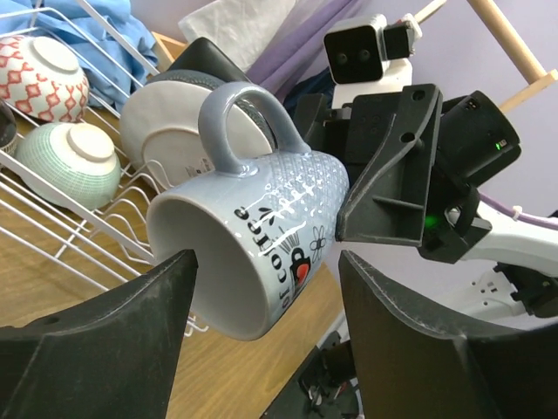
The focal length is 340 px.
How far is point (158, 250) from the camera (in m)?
0.141
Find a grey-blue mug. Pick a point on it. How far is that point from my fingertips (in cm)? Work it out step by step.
Where the fingertips would meet: at (266, 256), depth ≈ 14.9 cm
Grey-blue mug: at (261, 236), depth ≈ 11.4 cm
Ahead = object depth − fingertip depth = 11.4 − 14.9 = -3.5 cm
Right of the fingertips ≈ 0.0 cm
Down from the fingertips ≈ -1.1 cm
Distance = √(ahead² + right² + down²) = √((-3.5)² + 0.0² + (-1.1)²) = 3.7 cm
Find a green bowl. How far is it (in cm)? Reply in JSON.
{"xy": [65, 167], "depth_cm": 35.5}
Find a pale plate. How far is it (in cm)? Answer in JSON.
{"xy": [165, 130], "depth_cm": 40.1}
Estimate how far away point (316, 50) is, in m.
0.618
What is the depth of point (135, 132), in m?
0.424
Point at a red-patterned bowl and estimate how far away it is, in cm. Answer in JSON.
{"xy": [44, 74], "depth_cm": 38.9}
